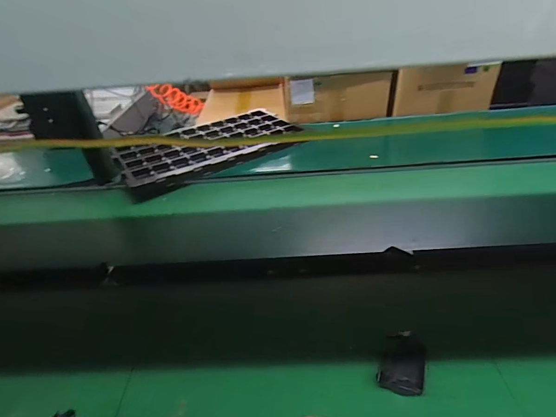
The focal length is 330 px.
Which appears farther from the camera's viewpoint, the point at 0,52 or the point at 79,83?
the point at 79,83

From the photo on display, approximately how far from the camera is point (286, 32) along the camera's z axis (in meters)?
0.768

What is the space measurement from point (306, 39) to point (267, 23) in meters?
0.100

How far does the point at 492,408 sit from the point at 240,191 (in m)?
0.709

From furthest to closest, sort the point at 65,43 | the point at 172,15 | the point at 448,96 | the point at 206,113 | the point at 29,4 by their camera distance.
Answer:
1. the point at 206,113
2. the point at 448,96
3. the point at 172,15
4. the point at 65,43
5. the point at 29,4

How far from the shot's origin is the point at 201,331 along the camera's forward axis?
580 mm

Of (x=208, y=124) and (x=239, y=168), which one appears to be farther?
(x=208, y=124)

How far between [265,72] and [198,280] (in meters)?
0.504

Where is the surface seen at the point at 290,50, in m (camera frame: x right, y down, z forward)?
(0.029, -0.374, 0.788)

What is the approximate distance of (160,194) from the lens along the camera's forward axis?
2.682 feet

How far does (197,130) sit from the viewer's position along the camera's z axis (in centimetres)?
108.7

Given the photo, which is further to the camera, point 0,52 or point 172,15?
point 172,15

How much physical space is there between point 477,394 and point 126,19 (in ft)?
2.396

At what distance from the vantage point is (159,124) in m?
1.411

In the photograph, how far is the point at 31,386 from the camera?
1.644 ft

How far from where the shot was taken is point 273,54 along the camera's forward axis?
778mm

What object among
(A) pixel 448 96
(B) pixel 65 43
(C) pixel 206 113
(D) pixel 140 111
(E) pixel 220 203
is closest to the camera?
(B) pixel 65 43

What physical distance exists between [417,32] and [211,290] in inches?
28.91

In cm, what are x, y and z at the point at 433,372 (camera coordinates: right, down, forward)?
(21.1, 22.3, 45.2)

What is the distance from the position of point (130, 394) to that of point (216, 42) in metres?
0.656

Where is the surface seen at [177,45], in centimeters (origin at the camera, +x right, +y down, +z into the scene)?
(-18.9, -30.8, 62.7)

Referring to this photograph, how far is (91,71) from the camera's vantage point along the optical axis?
0.474m

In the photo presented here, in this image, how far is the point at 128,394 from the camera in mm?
441
